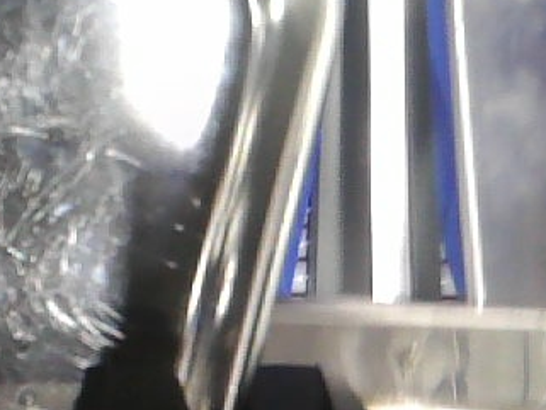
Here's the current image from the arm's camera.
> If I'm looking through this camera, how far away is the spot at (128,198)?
5.5 inches, roughly.
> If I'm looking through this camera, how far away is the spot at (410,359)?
7.2 inches, roughly.
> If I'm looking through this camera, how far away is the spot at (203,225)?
5.5 inches, roughly.
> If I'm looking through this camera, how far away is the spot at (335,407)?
4.1 inches, roughly.
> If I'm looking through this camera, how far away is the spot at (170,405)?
4.0 inches, roughly.
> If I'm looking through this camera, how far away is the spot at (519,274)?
7.6 inches, roughly.
